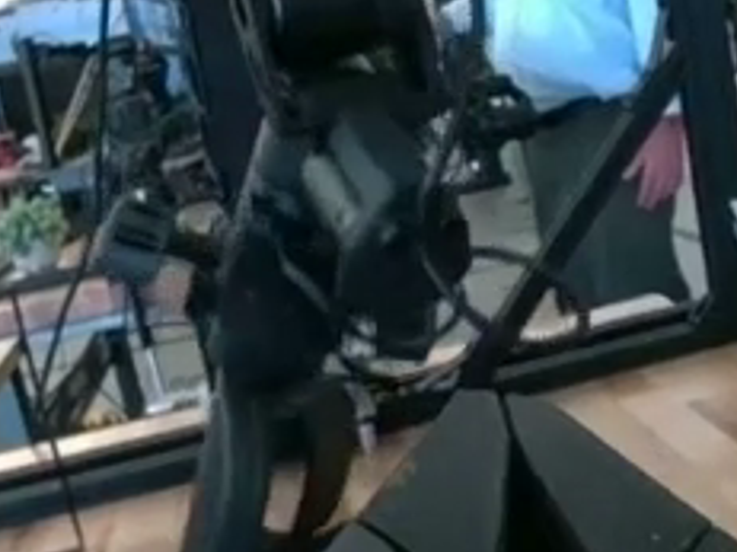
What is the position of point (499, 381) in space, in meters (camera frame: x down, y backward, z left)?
(0.079, -0.775, -0.099)

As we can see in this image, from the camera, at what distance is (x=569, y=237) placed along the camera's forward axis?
0.742 metres

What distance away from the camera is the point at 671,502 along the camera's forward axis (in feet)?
0.257

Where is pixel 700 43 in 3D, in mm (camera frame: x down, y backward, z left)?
(-169, -738, -241)

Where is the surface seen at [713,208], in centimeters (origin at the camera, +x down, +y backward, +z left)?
(-5.0, -76.5, -25.9)

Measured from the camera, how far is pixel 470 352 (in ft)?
2.552

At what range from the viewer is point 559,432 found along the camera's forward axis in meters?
0.094

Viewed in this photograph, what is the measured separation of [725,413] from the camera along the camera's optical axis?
2.182ft

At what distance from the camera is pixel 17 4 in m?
4.499

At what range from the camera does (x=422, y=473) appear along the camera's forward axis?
0.276 ft

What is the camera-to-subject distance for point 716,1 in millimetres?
733

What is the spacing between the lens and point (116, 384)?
101.07 inches
